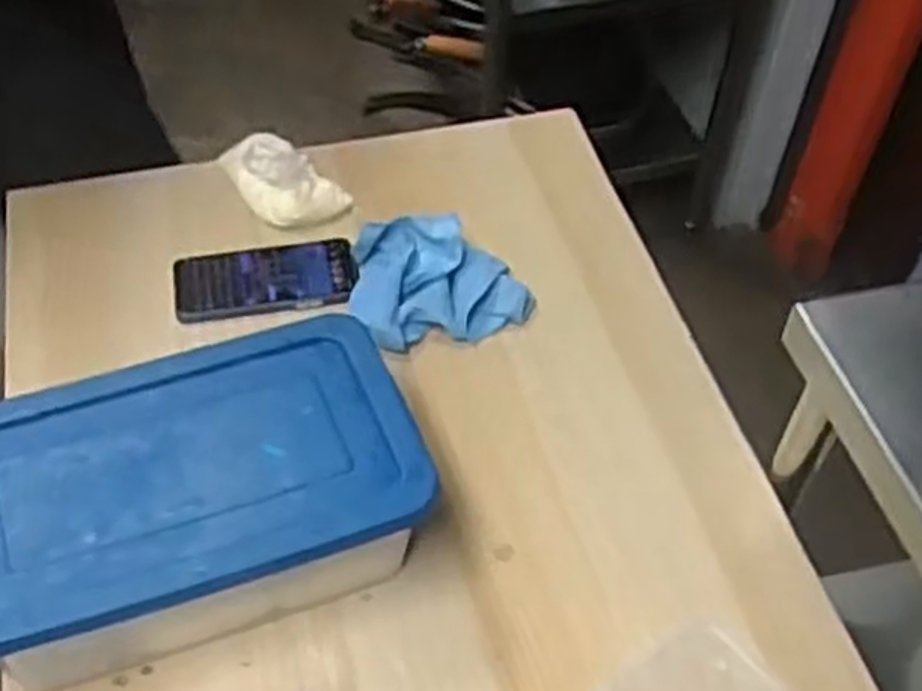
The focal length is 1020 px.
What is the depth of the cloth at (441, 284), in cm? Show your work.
Edge pixels: (348, 301), (534, 300)
Real span ≈ 16.8 cm
Span in the image = sqrt((534 - 348)^2 + (301 - 300)^2) = 186 px
Distance = focal length * real span / span in the image = 1020 * 16.8 / 186 = 92.1 cm
